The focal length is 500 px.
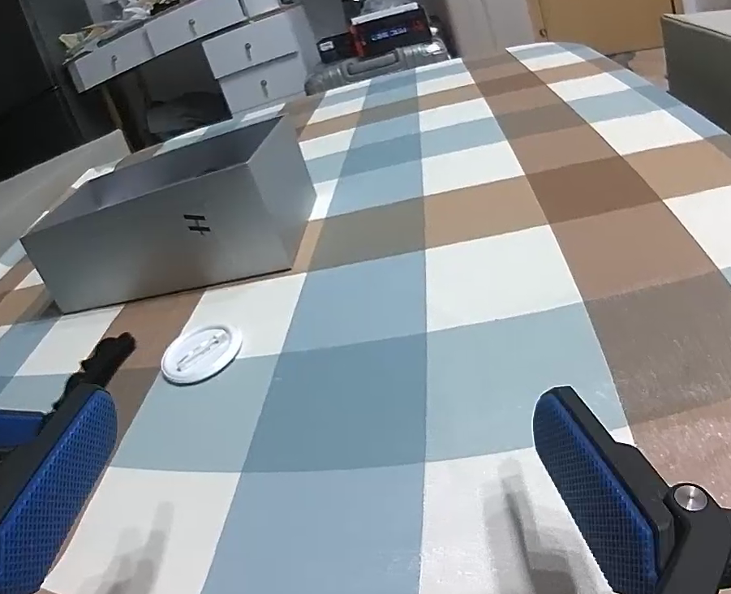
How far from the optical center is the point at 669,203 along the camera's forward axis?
0.711 ft

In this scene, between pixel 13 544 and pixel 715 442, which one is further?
pixel 715 442

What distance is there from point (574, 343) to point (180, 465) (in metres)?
0.15

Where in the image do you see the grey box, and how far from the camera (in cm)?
(175,225), 26.0 cm

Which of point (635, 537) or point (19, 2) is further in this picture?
point (19, 2)

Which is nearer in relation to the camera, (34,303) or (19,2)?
(34,303)

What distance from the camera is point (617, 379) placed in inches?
5.92

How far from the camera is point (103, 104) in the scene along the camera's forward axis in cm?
190.3

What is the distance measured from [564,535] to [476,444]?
43mm

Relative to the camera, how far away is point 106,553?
142 mm

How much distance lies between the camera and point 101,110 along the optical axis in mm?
1904

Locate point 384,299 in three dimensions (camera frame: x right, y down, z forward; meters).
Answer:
(0.009, 0.001, 0.226)

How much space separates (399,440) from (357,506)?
27 mm

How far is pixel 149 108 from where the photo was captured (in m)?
1.97

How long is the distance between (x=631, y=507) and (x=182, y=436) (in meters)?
0.17

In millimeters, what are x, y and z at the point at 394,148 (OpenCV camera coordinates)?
(24, -118, 387)

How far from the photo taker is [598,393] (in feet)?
0.49

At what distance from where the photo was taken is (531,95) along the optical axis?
406 millimetres
